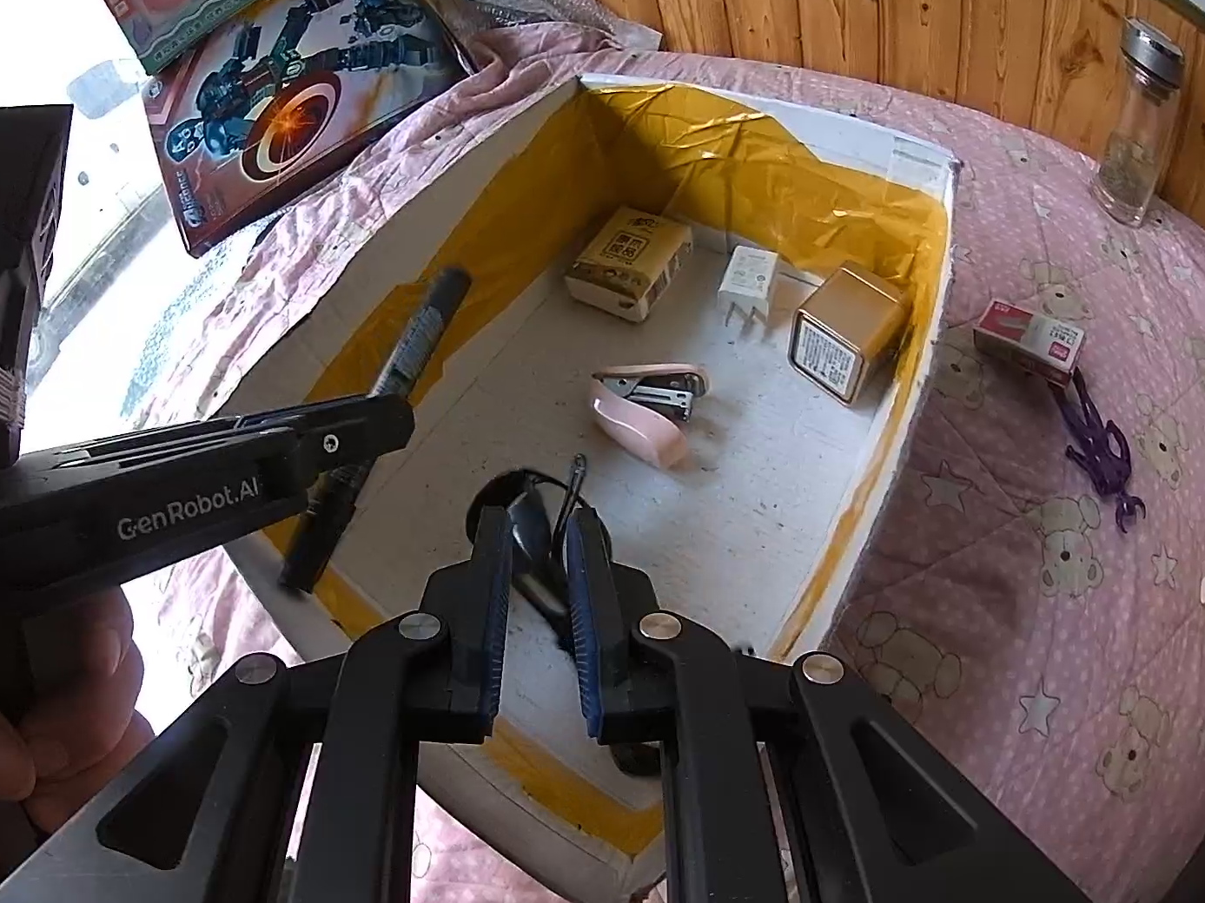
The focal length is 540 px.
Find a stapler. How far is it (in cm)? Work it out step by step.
Location: (639, 405)
Opposite edges: (595, 416), (690, 416)
Size in the image = 690 − 595 = 95 px
True size ≈ 4.7 cm
Distance from the camera = focal length × true size / size in the image = 540 × 4.7 / 95 = 26.7 cm
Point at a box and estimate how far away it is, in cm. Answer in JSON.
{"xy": [634, 256], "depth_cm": 31.4}
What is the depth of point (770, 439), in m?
0.251
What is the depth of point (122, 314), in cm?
62.1
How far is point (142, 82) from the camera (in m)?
0.544
